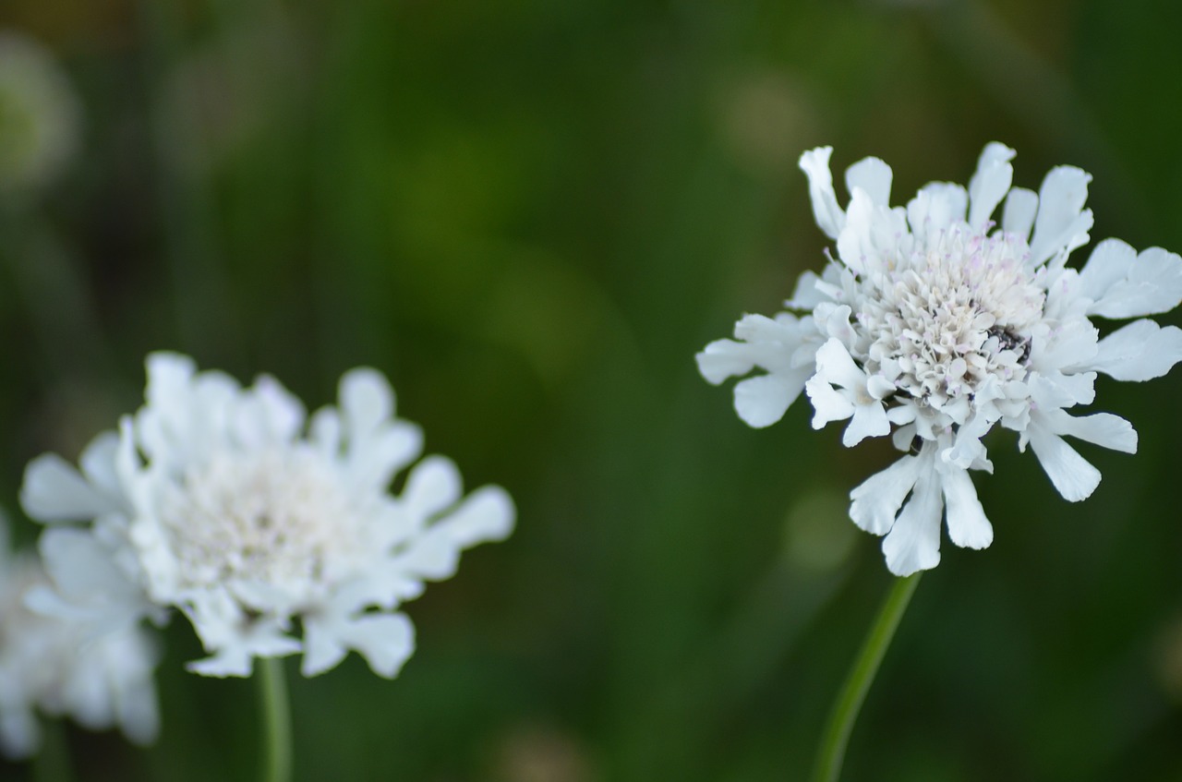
| farther from camera (the spot at (13,663) vs the clustered white florets @ (259,520)) | spot at (13,663) |
| point-to-point distance the white petal @ (916,531)–the flower center @ (257,521) (millimetres) | 72 |
| camera range to the flower center @ (257,521) (millimetres) | 197 |
| farther from lens, the spot at (1023,245) or the spot at (6,589) | spot at (6,589) |
| the white petal @ (916,531) z-depth (millimetres) | 166 |
